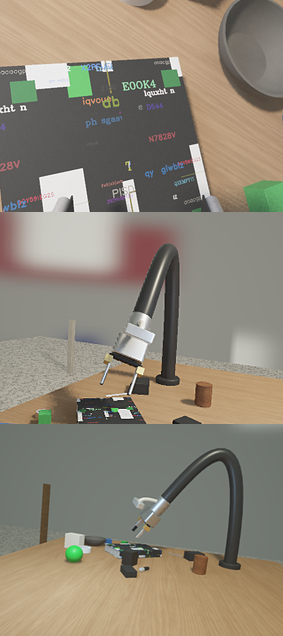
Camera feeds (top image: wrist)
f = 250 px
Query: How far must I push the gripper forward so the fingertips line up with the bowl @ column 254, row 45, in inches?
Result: Around 7.9 in forward.
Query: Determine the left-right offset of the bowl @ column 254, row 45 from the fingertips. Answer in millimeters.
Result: Approximately 137 mm to the right.
